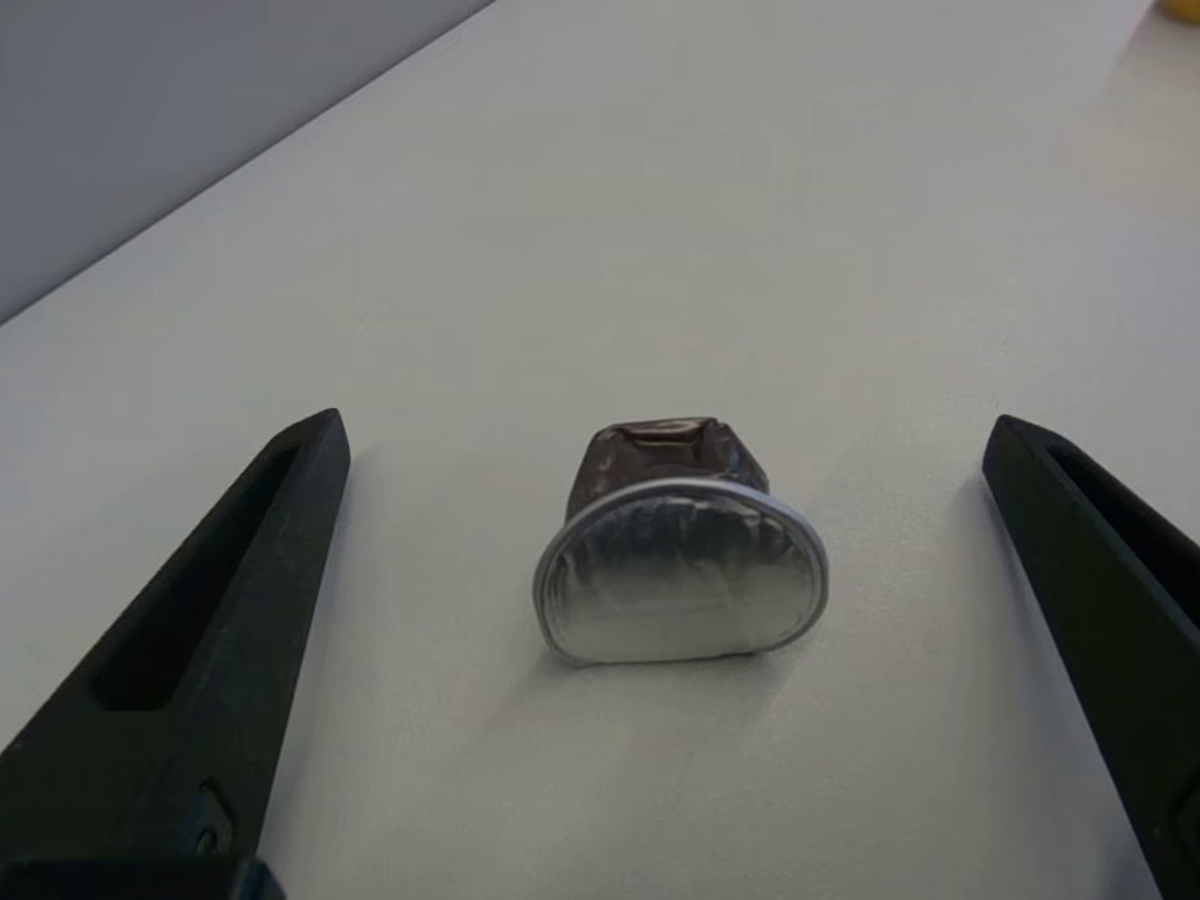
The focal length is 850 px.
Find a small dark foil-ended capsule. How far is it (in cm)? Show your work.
Position in the image: (681, 577)
Edges: (545, 549), (813, 529)
Apparent size = sqrt((813 - 545)**2 + (549 - 529)**2) = 269 px
Actual size ~ 3.2 cm
Depth = focal length * actual size / apparent size = 850 * 3.2 / 269 = 10.1 cm
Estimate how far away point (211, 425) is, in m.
0.15
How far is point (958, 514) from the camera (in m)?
0.13
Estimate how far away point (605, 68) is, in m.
0.20
